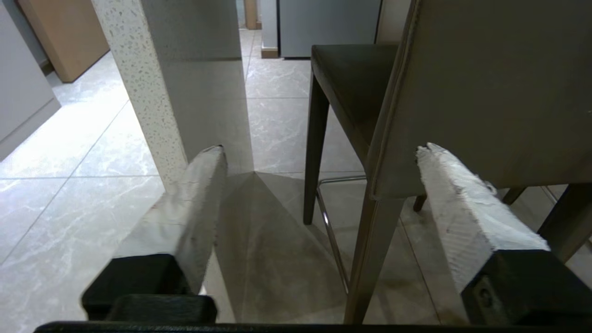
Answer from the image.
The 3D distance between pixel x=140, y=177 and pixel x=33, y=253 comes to 14.6 inches.
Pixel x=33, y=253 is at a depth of 32.8 inches.
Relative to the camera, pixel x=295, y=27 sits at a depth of 69.0 inches.
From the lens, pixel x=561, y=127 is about 11.8 inches away.
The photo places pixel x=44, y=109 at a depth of 52.6 inches.
